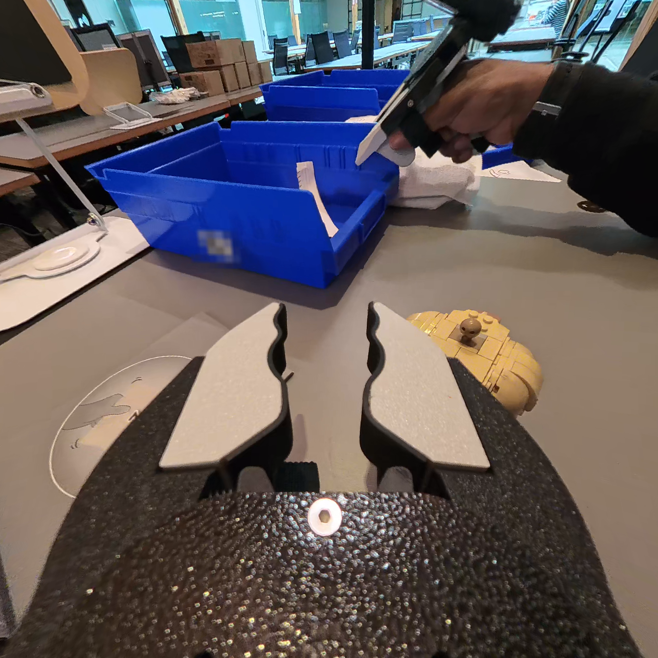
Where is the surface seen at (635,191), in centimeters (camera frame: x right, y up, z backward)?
(28.5, 12.8, -25.7)

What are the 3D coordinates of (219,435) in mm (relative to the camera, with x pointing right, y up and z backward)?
(-27, -26, -67)

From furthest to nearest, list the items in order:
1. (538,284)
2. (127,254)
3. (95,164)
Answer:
(127,254) → (95,164) → (538,284)

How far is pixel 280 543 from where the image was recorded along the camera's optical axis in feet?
0.150

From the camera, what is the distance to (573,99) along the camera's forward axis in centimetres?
24.3

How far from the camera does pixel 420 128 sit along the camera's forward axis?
0.983 feet

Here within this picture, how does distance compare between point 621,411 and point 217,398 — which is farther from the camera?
point 621,411

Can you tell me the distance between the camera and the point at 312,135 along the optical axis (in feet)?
1.217

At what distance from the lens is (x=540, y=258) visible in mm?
295

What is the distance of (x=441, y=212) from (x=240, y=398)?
401 millimetres

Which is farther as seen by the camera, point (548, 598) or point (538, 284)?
point (538, 284)

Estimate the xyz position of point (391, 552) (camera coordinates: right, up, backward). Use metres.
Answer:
(0.010, -0.036, -0.045)

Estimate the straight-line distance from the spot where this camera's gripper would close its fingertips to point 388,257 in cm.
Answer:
20.3

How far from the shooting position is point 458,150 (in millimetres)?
319

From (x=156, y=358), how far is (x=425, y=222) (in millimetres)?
350

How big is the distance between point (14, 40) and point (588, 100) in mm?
583

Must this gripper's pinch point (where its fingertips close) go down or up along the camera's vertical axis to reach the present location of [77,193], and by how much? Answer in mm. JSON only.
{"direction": "up", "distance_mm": 175}

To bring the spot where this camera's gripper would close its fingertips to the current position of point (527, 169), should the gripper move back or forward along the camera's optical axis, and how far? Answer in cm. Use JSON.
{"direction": "forward", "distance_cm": 41.6}

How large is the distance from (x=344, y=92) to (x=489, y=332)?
20.54 inches

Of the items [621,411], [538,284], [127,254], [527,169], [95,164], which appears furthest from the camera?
[527,169]

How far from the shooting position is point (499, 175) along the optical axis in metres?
0.537

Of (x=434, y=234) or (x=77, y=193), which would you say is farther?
(x=77, y=193)

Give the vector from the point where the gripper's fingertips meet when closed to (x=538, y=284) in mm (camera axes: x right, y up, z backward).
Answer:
(205, 32, -125)

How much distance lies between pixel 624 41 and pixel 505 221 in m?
5.692

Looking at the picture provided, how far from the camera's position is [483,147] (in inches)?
12.36

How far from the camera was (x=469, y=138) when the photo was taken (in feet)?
1.017

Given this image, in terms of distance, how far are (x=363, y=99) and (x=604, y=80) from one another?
337mm
